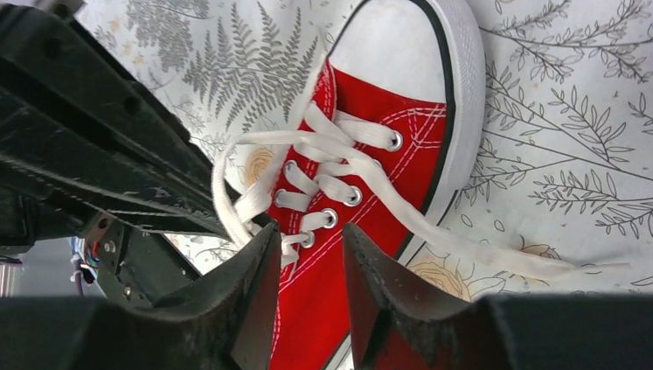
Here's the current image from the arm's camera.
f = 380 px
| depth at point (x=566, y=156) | 169 mm |
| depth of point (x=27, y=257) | 655 mm |
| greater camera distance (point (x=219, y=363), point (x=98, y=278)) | point (x=98, y=278) |
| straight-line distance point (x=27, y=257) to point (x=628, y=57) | 847 mm |
